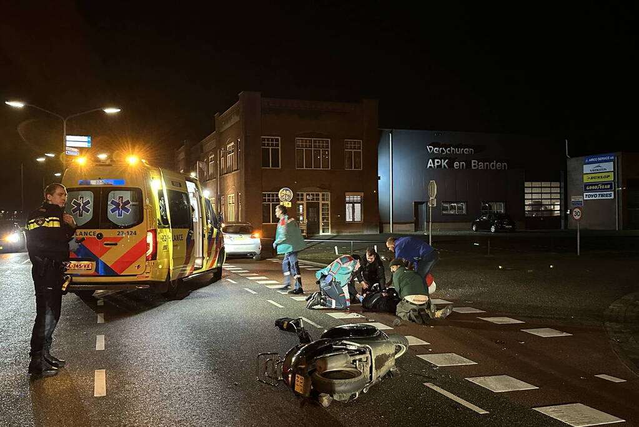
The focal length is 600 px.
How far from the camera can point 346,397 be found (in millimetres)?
5383

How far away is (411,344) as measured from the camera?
26.7 ft

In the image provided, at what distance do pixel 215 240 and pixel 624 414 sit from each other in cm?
1104

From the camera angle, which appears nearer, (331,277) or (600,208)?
(331,277)

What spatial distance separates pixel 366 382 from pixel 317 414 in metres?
0.59

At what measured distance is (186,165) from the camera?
235ft

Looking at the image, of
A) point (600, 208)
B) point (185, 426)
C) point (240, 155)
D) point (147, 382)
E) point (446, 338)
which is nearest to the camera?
point (185, 426)

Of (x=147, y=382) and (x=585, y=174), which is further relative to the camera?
(x=585, y=174)

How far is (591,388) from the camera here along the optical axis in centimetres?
621

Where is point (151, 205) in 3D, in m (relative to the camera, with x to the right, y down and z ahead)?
(-3.11, -0.15, 11.06)

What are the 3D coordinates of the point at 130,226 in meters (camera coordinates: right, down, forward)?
(-3.46, 0.23, 10.97)

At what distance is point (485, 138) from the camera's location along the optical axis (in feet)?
174

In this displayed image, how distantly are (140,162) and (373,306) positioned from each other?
510cm

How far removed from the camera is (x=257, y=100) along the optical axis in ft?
144

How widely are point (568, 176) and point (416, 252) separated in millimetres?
51041

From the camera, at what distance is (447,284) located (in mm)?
14914

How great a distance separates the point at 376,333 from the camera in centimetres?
590

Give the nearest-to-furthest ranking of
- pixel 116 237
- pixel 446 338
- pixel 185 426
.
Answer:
pixel 185 426
pixel 446 338
pixel 116 237

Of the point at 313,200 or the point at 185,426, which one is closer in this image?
the point at 185,426

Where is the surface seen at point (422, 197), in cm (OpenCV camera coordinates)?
(874, -132, 5062)

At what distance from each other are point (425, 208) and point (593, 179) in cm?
1689

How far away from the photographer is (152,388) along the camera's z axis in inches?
235

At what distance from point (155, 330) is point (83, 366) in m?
2.16
